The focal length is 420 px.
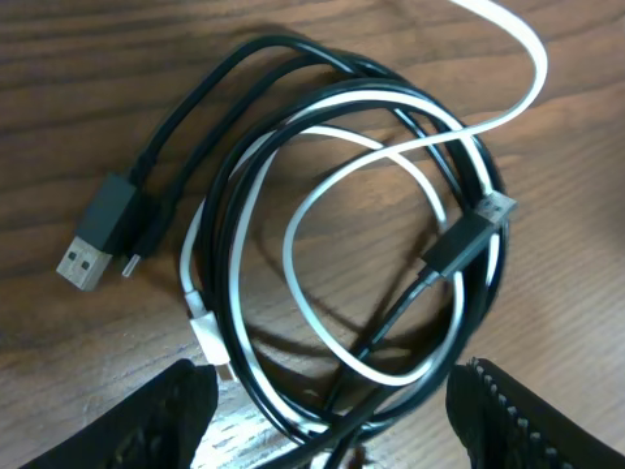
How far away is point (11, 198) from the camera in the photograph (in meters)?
0.12

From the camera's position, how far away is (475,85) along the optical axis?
0.18m

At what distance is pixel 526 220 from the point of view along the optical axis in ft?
0.62

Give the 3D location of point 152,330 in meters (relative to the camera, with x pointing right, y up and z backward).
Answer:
(-0.050, -0.030, -0.136)

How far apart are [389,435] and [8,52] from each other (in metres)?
0.18

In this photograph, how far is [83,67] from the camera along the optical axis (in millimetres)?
132

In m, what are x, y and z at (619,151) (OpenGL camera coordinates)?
(0.159, 0.043, -0.209)

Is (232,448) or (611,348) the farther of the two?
(611,348)

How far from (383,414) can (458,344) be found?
40 millimetres

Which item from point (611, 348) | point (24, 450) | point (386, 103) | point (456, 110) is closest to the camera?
point (24, 450)

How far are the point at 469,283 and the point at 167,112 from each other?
0.425 ft

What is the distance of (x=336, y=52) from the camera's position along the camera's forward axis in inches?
6.24

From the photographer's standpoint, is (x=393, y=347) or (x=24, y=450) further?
(x=393, y=347)

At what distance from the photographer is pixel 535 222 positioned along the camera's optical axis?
0.19 metres

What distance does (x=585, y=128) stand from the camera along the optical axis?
0.20 metres

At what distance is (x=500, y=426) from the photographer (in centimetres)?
7.3

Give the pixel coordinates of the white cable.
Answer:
(538, 65)

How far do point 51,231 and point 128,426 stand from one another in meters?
0.09
